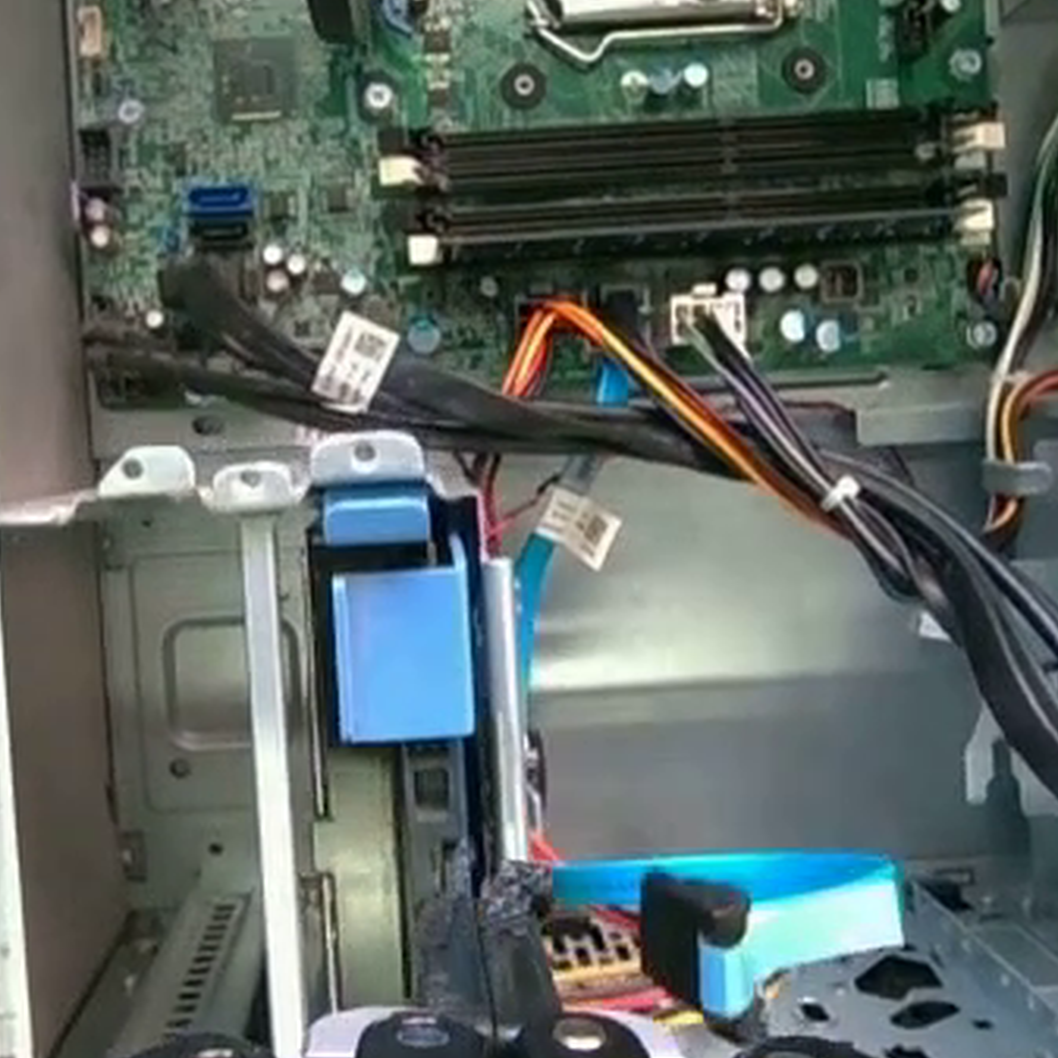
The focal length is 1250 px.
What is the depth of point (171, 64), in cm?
33.3
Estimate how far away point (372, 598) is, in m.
0.20
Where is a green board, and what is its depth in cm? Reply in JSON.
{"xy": [167, 54], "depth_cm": 33.3}
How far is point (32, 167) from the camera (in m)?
0.29
